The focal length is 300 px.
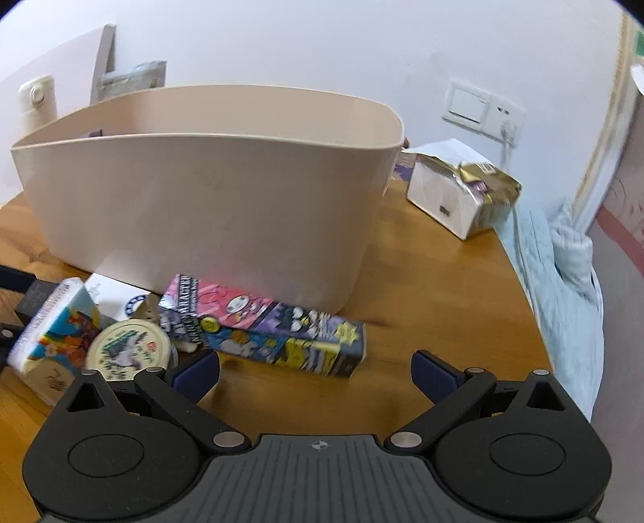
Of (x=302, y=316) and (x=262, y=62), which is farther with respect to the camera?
(x=262, y=62)

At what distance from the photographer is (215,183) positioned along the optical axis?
11.6cm

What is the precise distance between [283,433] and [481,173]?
333 millimetres

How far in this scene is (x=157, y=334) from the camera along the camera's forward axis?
14.8 centimetres

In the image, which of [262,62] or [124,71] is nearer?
[124,71]

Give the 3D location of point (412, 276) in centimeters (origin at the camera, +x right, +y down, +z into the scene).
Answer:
(7.9, -0.6, 24.9)

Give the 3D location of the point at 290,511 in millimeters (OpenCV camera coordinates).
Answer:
(-5, 37, 38)

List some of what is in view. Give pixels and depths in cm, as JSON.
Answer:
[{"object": "carton", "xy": [262, 326], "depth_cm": 15.2}, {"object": "bin", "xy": [201, 193], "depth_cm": 12.0}]

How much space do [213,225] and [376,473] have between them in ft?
0.40

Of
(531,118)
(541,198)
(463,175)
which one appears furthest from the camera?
(541,198)

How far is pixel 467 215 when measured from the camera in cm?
29.3

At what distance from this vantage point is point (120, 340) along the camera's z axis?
0.14m

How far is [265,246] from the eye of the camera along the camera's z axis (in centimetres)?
13.9

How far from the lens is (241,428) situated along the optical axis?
5.44 inches

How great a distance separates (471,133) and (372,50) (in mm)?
258

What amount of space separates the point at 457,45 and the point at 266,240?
1.878 feet

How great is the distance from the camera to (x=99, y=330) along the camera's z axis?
149mm

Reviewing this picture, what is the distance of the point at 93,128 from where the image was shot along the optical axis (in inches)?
8.54
